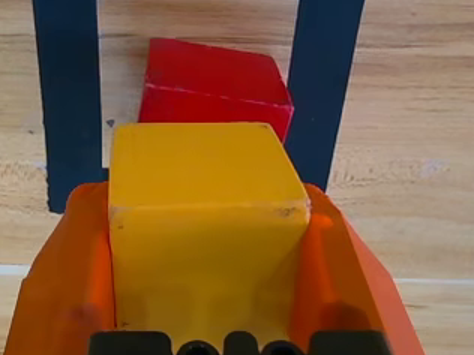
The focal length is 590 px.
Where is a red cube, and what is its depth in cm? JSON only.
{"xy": [195, 83], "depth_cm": 15.9}
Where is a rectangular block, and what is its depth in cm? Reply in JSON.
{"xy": [209, 210], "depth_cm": 11.7}
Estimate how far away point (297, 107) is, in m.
0.20
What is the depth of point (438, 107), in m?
0.20
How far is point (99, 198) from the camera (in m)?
0.13
